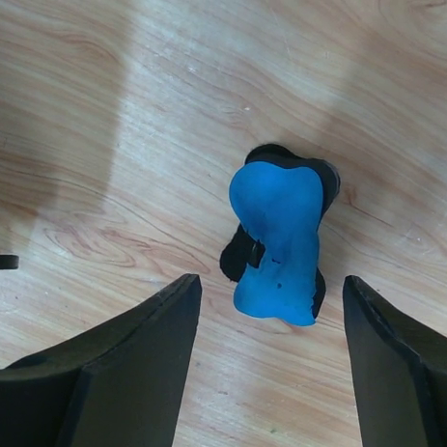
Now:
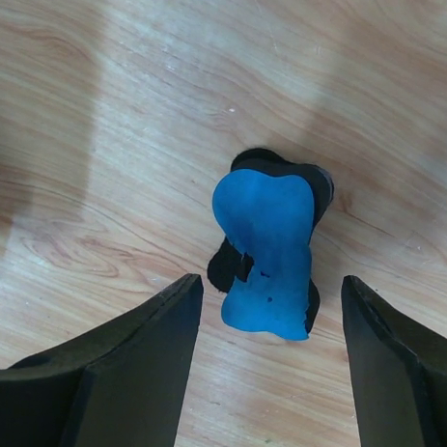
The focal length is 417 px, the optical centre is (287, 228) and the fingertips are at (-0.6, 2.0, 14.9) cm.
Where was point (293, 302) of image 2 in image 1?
[301, 288]
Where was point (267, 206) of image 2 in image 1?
[280, 196]
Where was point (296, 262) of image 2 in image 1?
[305, 249]
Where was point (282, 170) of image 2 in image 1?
[293, 163]
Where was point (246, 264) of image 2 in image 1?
[258, 251]
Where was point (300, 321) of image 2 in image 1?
[308, 306]
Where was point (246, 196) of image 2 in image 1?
[261, 186]
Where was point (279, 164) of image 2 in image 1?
[290, 158]
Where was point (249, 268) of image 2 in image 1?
[261, 255]
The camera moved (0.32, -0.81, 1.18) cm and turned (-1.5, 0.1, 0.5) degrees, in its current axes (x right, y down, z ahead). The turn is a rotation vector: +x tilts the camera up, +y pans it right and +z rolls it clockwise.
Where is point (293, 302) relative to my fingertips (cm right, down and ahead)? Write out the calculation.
Match in image 1: (301, 288)
Lens distortion: small
Corrected for the turn = (301, 288) rotated by (1.5, -0.1, -0.5) degrees = (301, 277)
Disparity in y = 277 - 302 = -25 px
Pixels from centre = 277 - 228 = 49 px
Depth = (focal length × move down - pixels from centre × move ahead) / disparity = (417 × (-0.81) - 49 × 1.18) / (-25) = (-337.77 - 57.82) / (-25) = -395.59 / (-25) = 15.8 cm
Right of the camera = (x - centre x) × depth / focal length = (293 - 287) × 15.8 / 417 = 0.2 cm
Down from the camera = (y - centre y) × depth / focal length = (302 - 228) × 15.8 / 417 = 2.8 cm
From the fingertips = (right, down, depth) - fingertips = (0.2, 2.8, 15.8) - (-0.6, 2.0, 14.9) = (0.8, 0.8, 0.9) cm
Between the fingers? maybe
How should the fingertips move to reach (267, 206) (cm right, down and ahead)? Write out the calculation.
Match in image 1: (280, 196)
Lens distortion: small
Corrected for the turn = (280, 196) rotated by (1.5, -0.1, -0.5) degrees = (279, 185)
Disparity in y = 185 - 206 = -21 px
Pixels from centre = 185 - 228 = -43 px
Depth = (focal length × move down - pixels from centre × move ahead) / disparity = (417 × (-0.81) - (-43) × 1.18) / (-21) = (-337.77 - (-50.74)) / (-21) = -287.03 / (-21) = 13.7 cm
Right of the camera = (x - centre x) × depth / focal length = (267 - 287) × 13.7 / 417 = -0.7 cm
Down from the camera = (y - centre y) × depth / focal length = (206 - 228) × 13.7 / 417 = -0.7 cm
From the fingertips = (right, down, depth) - fingertips = (-0.7, -0.7, 13.7) - (-0.6, 2.0, 14.9) = (-0.1, -2.7, -1.2) cm
Between the fingers? no
